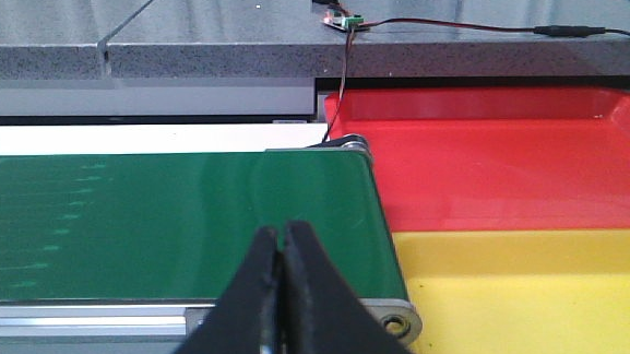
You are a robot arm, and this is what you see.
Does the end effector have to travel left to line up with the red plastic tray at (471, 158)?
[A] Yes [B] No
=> B
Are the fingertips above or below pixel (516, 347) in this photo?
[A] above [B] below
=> A
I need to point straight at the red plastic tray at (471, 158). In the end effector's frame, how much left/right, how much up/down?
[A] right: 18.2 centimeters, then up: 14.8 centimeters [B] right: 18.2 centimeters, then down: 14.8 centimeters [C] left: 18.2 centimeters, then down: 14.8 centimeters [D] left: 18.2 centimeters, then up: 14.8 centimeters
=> B
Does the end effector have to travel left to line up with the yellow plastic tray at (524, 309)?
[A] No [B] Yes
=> A
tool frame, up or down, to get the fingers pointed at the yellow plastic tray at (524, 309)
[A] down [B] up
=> A
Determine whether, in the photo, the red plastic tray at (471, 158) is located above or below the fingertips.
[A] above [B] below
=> A
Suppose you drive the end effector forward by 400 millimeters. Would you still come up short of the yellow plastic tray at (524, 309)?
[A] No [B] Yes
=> A
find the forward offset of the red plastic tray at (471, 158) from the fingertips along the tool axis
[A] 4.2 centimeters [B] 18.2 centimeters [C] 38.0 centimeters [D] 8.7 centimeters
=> C
